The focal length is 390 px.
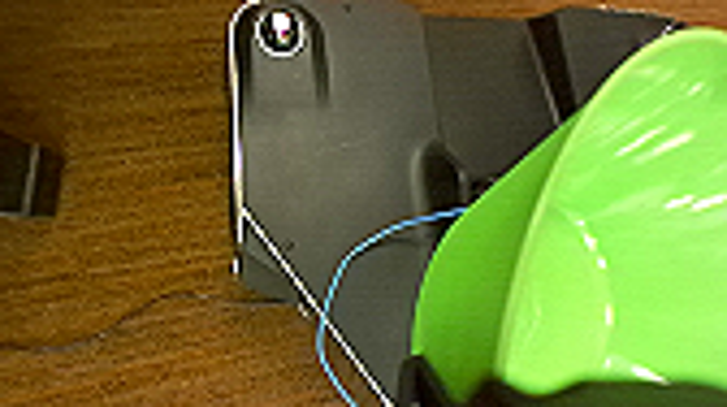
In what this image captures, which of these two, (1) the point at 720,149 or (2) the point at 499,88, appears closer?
(1) the point at 720,149

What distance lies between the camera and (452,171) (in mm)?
436

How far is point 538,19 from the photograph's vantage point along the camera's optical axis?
0.55m

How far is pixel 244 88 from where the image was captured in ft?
1.37

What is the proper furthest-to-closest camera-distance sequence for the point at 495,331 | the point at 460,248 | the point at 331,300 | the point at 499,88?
the point at 499,88 > the point at 331,300 > the point at 460,248 > the point at 495,331

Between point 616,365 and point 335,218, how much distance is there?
27.7cm

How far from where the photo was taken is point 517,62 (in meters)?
0.54

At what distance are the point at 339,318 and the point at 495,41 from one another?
42.6 cm

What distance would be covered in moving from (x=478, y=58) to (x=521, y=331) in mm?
448

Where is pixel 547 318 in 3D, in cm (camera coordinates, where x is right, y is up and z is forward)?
(8.1, -5.0, 17.2)

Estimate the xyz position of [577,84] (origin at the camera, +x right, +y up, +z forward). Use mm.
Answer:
(279, 155, 511)

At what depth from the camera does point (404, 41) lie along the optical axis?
46.7 centimetres

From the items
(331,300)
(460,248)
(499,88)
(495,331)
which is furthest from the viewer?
(499,88)

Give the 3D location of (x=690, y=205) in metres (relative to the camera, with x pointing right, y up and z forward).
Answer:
(0.137, -0.001, 0.164)

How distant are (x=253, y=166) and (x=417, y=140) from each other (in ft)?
0.60

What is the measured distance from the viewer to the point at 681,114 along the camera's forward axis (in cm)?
15.6

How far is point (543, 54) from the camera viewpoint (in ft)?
1.78

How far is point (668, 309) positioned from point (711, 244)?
0.03 metres

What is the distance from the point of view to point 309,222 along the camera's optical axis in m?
0.40

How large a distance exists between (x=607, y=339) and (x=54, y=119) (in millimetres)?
721

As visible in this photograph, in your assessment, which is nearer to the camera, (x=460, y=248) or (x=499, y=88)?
(x=460, y=248)

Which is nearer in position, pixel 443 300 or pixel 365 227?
pixel 443 300

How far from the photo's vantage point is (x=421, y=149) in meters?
0.44
